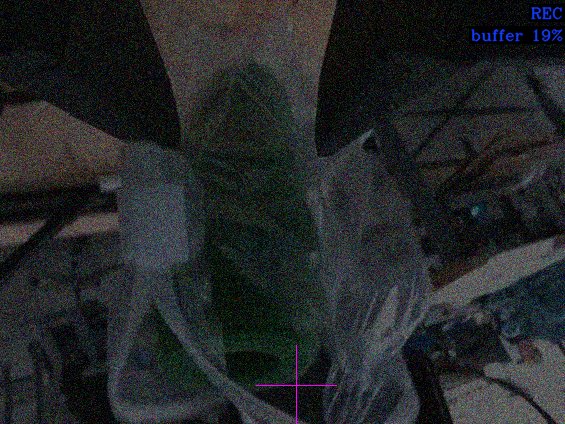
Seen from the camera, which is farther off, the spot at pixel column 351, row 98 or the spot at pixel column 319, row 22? spot at pixel column 319, row 22
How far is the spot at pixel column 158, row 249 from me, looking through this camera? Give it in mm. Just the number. 98
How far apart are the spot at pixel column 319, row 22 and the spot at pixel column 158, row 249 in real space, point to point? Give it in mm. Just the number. 514
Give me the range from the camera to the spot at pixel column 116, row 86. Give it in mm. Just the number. 73
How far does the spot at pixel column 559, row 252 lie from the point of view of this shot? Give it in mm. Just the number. 1508
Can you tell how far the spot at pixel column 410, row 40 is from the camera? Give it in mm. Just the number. 45
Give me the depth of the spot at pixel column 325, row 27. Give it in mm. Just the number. 538
